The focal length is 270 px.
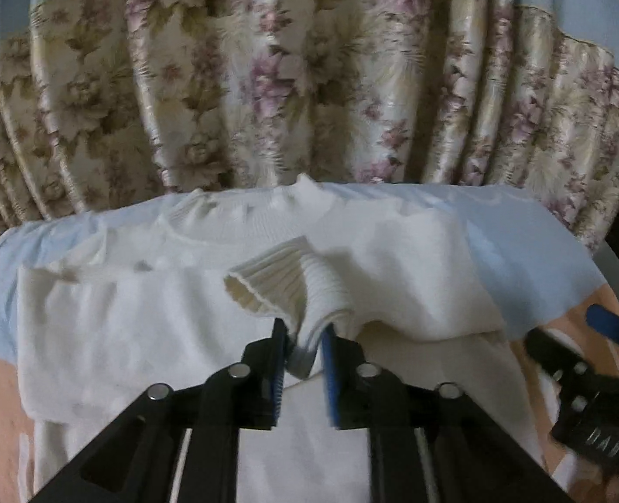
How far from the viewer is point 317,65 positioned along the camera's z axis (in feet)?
1.314

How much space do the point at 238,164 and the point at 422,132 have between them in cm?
39.9

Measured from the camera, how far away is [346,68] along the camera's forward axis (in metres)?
0.422

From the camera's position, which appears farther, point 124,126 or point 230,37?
point 124,126

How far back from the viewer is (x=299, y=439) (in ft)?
0.419

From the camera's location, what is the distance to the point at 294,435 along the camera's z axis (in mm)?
129

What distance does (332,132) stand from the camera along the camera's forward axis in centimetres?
51.0

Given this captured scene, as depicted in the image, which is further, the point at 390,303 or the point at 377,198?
the point at 377,198

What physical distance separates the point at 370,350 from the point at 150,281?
18.0 centimetres

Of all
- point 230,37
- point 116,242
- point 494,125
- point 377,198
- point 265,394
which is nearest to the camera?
point 265,394

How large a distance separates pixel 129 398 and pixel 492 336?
27.3cm

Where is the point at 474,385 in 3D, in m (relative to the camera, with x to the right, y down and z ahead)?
(0.118, 0.095, 0.147)

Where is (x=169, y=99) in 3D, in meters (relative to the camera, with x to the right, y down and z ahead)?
(-0.248, -0.273, 0.376)

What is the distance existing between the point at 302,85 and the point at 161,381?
1.380 ft

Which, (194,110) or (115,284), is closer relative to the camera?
(115,284)

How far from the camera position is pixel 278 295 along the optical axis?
13.2cm

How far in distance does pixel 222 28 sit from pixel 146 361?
519 millimetres

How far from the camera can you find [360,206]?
282 mm

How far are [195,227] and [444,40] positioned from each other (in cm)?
53.9

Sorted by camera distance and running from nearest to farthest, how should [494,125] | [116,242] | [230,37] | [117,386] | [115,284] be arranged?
[117,386] < [115,284] < [116,242] < [230,37] < [494,125]

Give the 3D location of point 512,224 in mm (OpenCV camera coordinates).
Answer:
(276, -35, 288)

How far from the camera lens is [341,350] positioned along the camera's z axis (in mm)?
90

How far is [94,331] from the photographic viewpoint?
16.2cm
